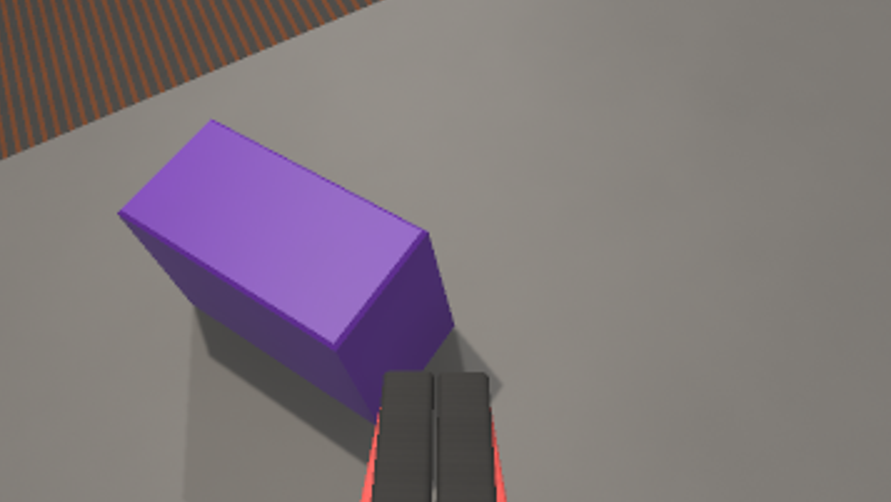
Operator: How far does the block sit from the gripper fingertips (centimetres)?
Robot: 9
Operator: Could you tell me how far to the left or right the point at [784, 226] is from the fingers (centimetres)?
Robot: right: 11
Operator: gripper pushed 6.1 cm where it points... still short of the point at [492, 231]?
Robot: Yes
Operator: Looking down from my wrist, is the point at [832, 96] off to my left?
Robot: No
Operator: Give the lateral move that would center the gripper on the point at [492, 231]. Give it in centimetres.
Robot: right: 2
